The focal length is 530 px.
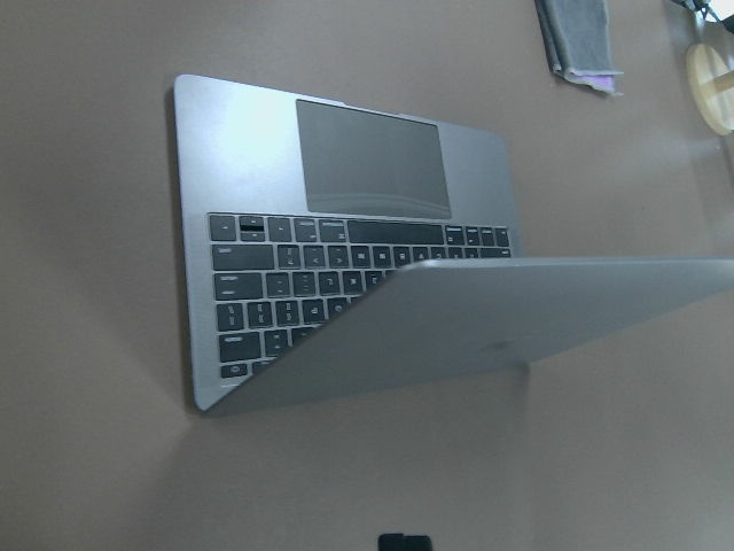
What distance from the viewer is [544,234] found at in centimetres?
52.8

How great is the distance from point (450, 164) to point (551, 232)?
0.146 meters

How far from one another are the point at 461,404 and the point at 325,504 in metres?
0.138

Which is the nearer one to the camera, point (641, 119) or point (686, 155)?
point (641, 119)

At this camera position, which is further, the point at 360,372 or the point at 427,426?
the point at 427,426

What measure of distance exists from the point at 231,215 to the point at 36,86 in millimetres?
126

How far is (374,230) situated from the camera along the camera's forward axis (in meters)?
0.397

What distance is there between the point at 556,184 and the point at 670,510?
36.1 cm

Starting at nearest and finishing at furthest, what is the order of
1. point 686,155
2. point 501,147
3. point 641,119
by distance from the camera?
point 501,147 → point 641,119 → point 686,155

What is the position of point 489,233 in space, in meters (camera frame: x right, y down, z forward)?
(0.107, -0.040, 0.469)

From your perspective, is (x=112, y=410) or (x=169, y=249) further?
(x=169, y=249)

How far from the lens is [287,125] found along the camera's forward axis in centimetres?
37.4

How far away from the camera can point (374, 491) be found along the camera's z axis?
0.365 metres

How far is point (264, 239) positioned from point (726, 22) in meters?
1.066

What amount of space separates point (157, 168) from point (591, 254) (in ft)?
1.442

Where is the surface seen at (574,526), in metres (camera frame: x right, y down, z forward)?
(0.182, 0.218, 0.468)

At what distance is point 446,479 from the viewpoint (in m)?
0.401

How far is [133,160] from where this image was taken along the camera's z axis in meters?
0.318

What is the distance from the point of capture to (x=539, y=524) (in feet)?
1.460

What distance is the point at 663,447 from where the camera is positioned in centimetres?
57.0

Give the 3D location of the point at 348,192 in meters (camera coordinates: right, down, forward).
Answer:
(-0.014, -0.063, 0.391)

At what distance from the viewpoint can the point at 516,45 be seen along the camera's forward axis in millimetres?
567

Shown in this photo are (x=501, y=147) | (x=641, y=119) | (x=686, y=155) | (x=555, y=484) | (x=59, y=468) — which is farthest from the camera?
(x=686, y=155)
